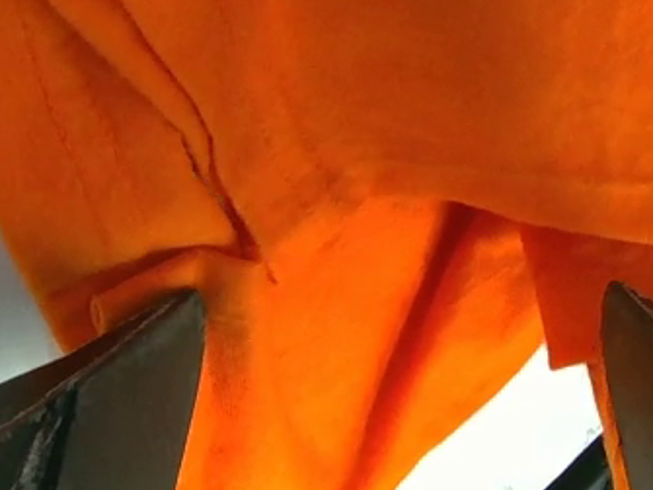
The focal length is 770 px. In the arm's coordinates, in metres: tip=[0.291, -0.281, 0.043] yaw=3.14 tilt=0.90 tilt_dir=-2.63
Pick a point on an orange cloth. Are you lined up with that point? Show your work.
Orange cloth: pixel (384, 45)
Where the gripper would land if lowered straight down: (315, 266)
Error right in the image: about 0.001 m
Error up in the image: about 0.052 m
Image right, in the arm's axes = (cos(yaw), sin(yaw)) = (cos(3.14), sin(3.14)) = (-1.000, 0.002)
Image up, in the arm's axes = (-sin(yaw), cos(yaw)) = (-0.002, -1.000)
Move = error right * image right + error up * image up = 0.001 * (-1.000, 0.002) + 0.052 * (-0.002, -1.000) = (-0.001, -0.052) m
Target = tip + move = (0.291, -0.281) + (-0.001, -0.052) = (0.290, -0.333) m
Distance to move = sqrt((-0.001)^2 + (-0.052)^2) = 0.052 m
Lined up (within 0.02 m)? 0.052 >= 0.02, so no
